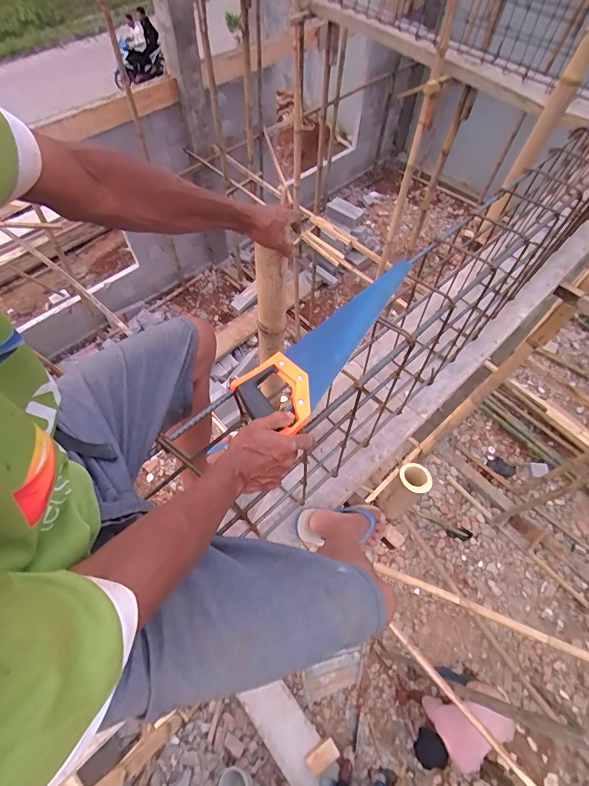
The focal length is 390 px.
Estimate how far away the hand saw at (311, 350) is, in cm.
64.5
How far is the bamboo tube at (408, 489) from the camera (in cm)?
98.4
